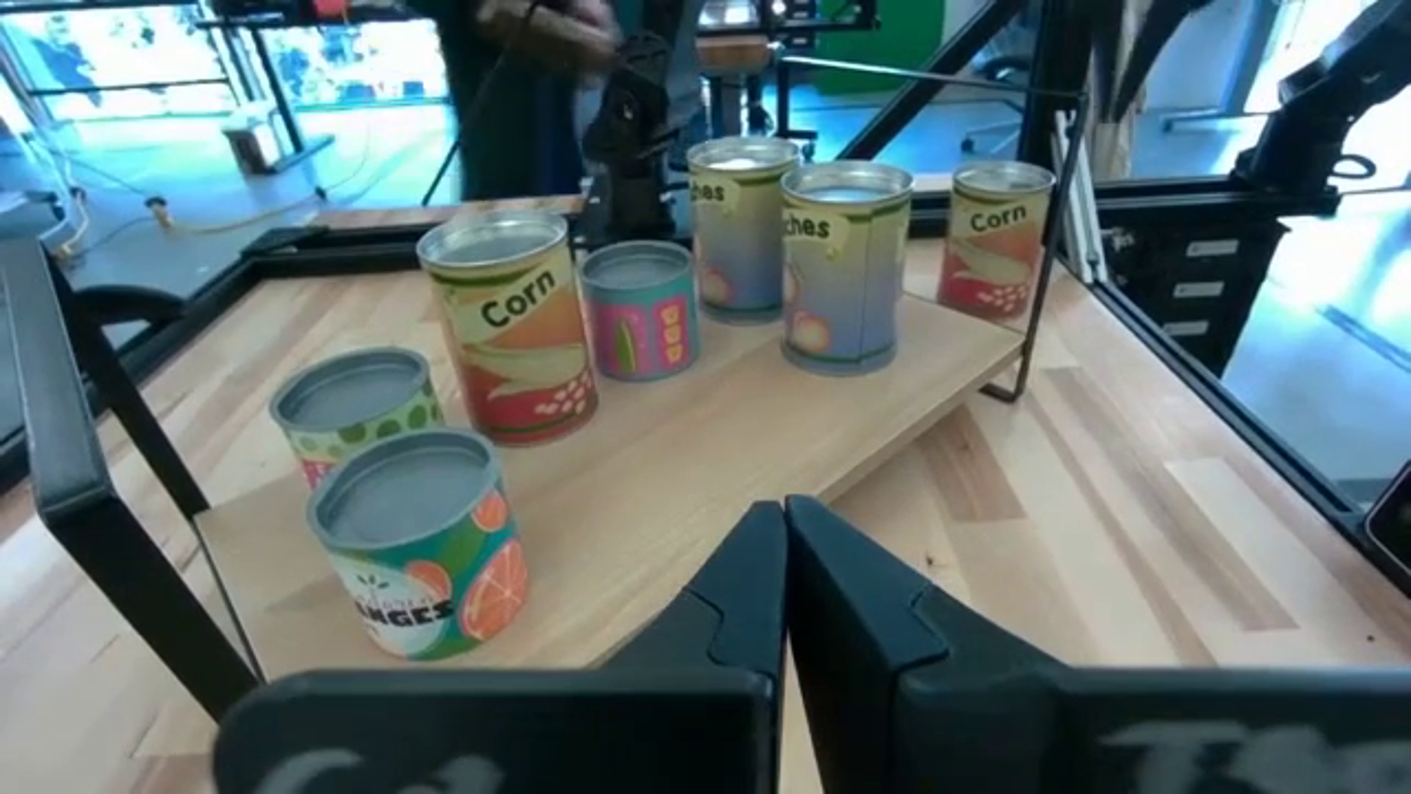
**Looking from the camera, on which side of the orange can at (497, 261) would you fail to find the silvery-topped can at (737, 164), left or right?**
left

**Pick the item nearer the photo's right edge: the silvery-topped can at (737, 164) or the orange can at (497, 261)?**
the silvery-topped can

